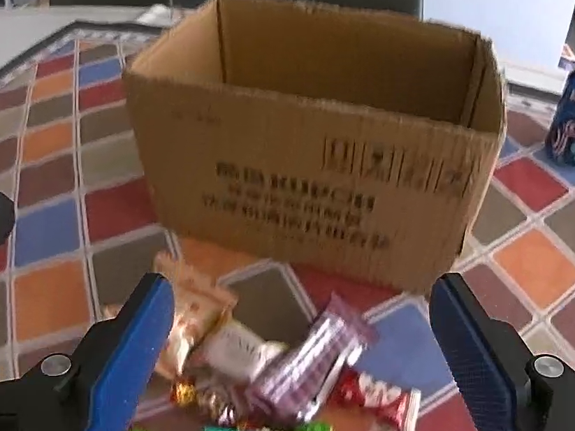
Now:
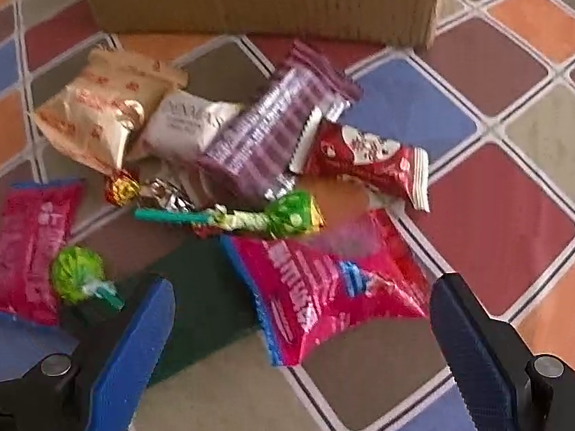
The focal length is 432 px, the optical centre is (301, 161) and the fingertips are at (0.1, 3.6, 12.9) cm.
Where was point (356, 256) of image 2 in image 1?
out of view
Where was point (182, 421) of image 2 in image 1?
out of view
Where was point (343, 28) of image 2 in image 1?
[371, 275]
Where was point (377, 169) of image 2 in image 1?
[381, 411]
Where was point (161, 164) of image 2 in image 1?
[213, 373]
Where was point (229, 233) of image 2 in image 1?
out of view
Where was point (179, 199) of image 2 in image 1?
[229, 410]
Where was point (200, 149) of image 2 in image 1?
[250, 380]
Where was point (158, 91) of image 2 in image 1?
[215, 312]
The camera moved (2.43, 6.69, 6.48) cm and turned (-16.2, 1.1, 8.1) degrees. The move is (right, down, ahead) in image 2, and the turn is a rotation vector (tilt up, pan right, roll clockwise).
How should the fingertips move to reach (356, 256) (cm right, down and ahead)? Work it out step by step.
In image 1: out of view, so can't triangulate
Estimated depth ≈ 15.2 cm
Right of the camera = (x − centre x) × depth ÷ focal length = (356 − 301) × 15.2 ÷ 432 = 1.9 cm
Down from the camera = (y − centre y) × depth ÷ focal length = (256 − 161) × 15.2 ÷ 432 = 3.3 cm
Offset = (right, down, depth) − fingertips = (1.9, 3.3, 15.2) − (0.1, 3.6, 12.9) = (1.8, -0.3, 2.3) cm
Would closing now pinch that exact spot? no
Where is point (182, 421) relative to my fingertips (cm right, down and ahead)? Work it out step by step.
In image 1: out of view, so can't triangulate
Estimated depth ≈ 14.5 cm
Right of the camera ≈ -4.7 cm
Down from the camera ≈ 10.4 cm
Offset = (right, down, depth) − fingertips = (-4.7, 10.4, 14.5) − (0.1, 3.6, 12.9) = (-4.8, 6.8, 1.6) cm
Would closing now pinch that exact spot? no
